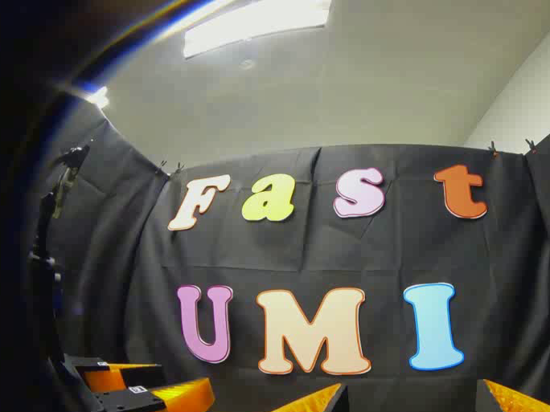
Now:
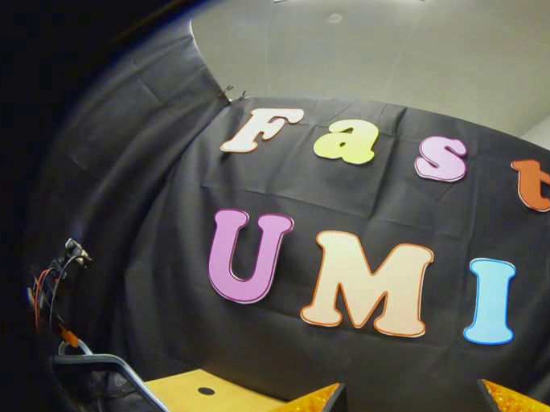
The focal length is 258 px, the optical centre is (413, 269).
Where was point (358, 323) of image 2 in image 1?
[307, 368]
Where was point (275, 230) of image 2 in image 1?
[221, 299]
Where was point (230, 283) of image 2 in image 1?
[201, 347]
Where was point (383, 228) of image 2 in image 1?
[313, 277]
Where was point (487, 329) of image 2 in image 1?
[434, 355]
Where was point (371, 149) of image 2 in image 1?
[290, 202]
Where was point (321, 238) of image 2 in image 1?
[260, 299]
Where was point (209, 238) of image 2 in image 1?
[177, 311]
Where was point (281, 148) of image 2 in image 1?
[216, 218]
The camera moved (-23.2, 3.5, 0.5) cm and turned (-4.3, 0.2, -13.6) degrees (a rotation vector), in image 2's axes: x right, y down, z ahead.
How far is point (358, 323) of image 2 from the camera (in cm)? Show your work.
Match in image 1: (307, 368)
Lens distortion: too large to triangulate
Depth by eye: about 69.9 cm
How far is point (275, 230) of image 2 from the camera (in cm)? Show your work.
Match in image 1: (221, 299)
Lens distortion: too large to triangulate
Depth by eye: about 69.5 cm
